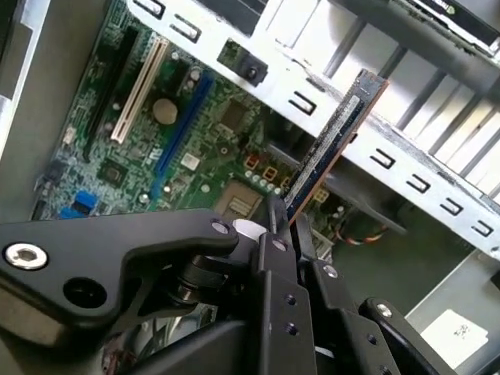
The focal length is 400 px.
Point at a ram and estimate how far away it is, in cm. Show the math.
Location: (333, 136)
Opposite edges: (287, 211), (376, 75)
Apparent size = √((376 - 287)² + (211 - 75)²) = 163 px
True size ≈ 5.4 cm
Depth = focal length × true size / apparent size = 400 × 5.4 / 163 = 13.3 cm
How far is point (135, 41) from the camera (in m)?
0.290
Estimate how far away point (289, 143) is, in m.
0.195
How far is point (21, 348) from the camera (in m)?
0.065
